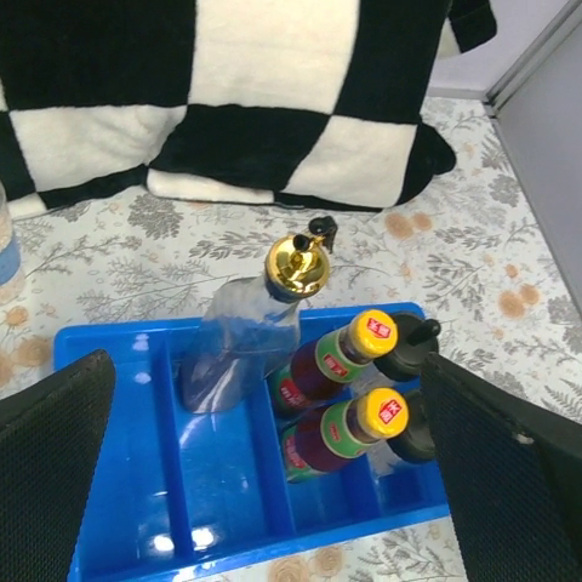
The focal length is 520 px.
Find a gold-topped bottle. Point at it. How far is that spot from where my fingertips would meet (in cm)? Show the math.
Where the fingertips would meet: at (268, 362), depth ≈ 14.9 cm
Gold-topped bottle: at (246, 336), depth ≈ 33.5 cm
Ahead = object depth - fingertip depth = 33.5 - 14.9 = 18.6 cm
Right of the fingertips ≈ -1.7 cm
Down from the fingertips ≈ 0.7 cm
Distance = sqrt(ahead^2 + right^2 + down^2) = sqrt(18.6^2 + (-1.7)^2 + 0.7^2) = 18.7 cm
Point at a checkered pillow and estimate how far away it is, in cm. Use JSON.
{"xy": [211, 100], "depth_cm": 46.7}
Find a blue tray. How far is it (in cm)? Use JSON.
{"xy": [172, 490], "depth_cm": 44.2}
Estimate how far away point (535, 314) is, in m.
0.691
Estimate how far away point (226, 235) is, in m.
0.593
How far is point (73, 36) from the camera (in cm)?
39.8
